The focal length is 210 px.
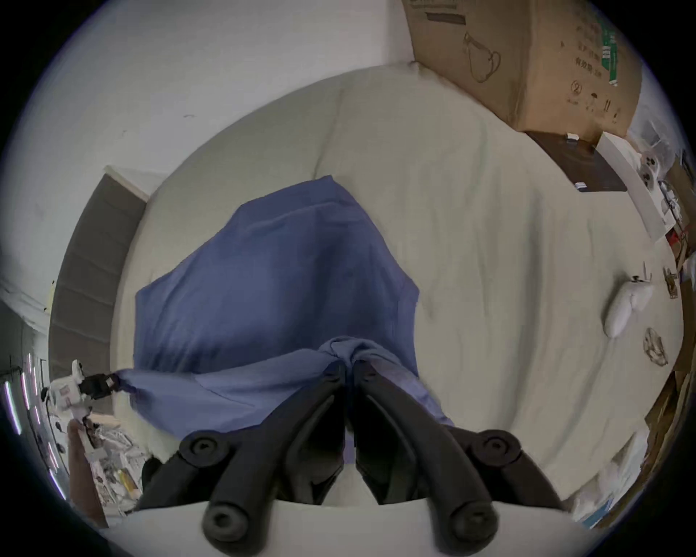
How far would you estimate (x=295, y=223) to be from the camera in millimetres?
259

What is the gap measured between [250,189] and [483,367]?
1.460ft

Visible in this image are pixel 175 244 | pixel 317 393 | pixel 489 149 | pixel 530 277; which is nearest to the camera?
pixel 317 393

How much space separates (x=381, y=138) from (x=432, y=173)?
122 mm

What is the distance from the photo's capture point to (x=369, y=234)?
0.763 ft

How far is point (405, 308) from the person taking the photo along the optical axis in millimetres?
197

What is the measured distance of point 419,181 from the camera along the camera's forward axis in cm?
24.3

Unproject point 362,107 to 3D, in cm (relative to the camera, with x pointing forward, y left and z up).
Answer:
(35.1, -3.2, 37.9)

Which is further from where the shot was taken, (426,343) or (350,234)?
(350,234)

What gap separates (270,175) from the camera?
13.30 inches

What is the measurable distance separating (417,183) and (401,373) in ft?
0.749

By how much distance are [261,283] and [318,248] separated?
8.7 cm

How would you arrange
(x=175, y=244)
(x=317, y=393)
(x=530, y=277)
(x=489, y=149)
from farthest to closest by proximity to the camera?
(x=175, y=244) > (x=489, y=149) > (x=530, y=277) > (x=317, y=393)

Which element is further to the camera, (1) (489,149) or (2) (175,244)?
(2) (175,244)

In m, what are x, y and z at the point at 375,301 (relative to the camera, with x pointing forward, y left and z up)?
(0.208, -0.028, -0.023)

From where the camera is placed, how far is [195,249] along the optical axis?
0.339 meters

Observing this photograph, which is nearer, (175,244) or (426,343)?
(426,343)

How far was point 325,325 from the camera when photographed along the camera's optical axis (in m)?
0.210

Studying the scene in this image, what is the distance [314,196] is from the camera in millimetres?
268

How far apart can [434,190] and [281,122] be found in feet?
1.532

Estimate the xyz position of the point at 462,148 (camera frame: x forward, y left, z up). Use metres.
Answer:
(0.245, -0.177, 0.203)

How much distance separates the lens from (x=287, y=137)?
1.244 feet

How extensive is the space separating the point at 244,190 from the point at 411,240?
33.1 centimetres
